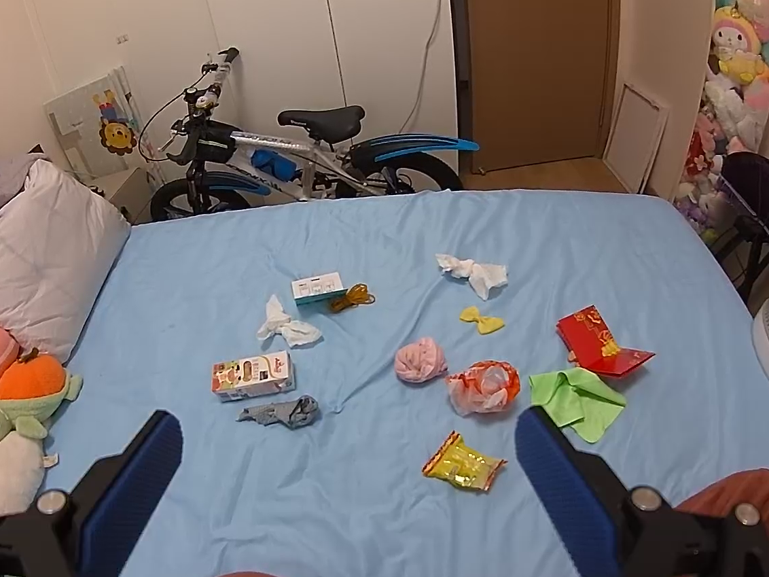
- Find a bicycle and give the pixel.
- <291, 155>
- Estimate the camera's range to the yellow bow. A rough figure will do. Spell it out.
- Six hundred twenty-six millimetres.
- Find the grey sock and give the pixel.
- <282, 412>
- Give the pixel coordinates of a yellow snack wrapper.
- <462, 461>
